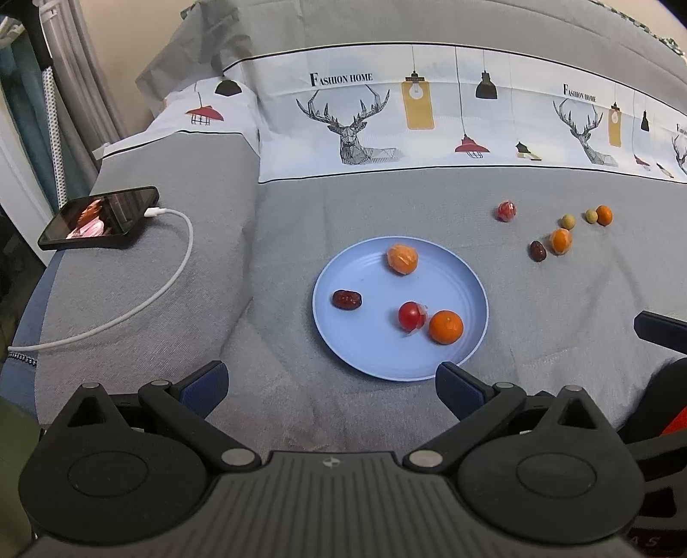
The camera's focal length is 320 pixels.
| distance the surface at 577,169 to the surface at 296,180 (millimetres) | 611 |
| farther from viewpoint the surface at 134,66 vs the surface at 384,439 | surface at 134,66 |
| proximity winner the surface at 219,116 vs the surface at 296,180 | surface at 219,116 |
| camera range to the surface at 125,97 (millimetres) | 672 |
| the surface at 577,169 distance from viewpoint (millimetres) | 522 |
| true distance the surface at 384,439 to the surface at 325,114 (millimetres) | 583 |
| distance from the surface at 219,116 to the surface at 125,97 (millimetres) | 567 |
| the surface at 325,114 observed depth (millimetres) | 580 |
